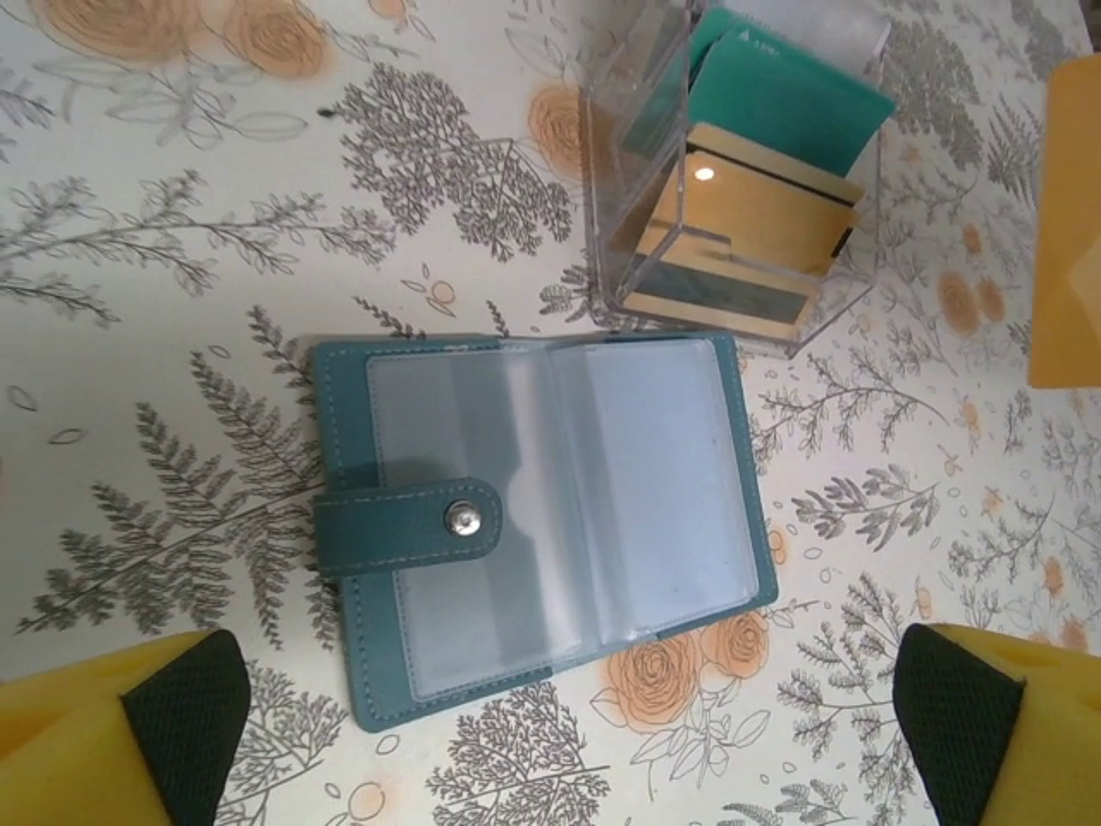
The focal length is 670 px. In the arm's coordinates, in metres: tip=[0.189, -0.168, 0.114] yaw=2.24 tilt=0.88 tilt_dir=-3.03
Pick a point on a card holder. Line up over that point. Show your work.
Card holder: at (597, 460)
Where the gripper would land: (367, 632)
Error right in the image ≈ 0.070 m
Error up in the image ≈ 0.051 m
Image right, in the arm's axes = (cos(yaw), sin(yaw)) = (cos(2.24), sin(2.24)) = (-0.620, 0.784)
Image up, in the arm's axes = (-sin(yaw), cos(yaw)) = (-0.784, -0.620)
Move = error right × image right + error up × image up = 0.070 × (-0.620, 0.784) + 0.051 × (-0.784, -0.620) = (-0.083, 0.023) m
New position = tip + move = (0.189, -0.168) + (-0.083, 0.023) = (0.106, -0.145) m
Distance to move = √((-0.083)² + 0.023²) = 0.086 m
Lined up already (within 0.02 m)? 0.086 ≥ 0.02, so no
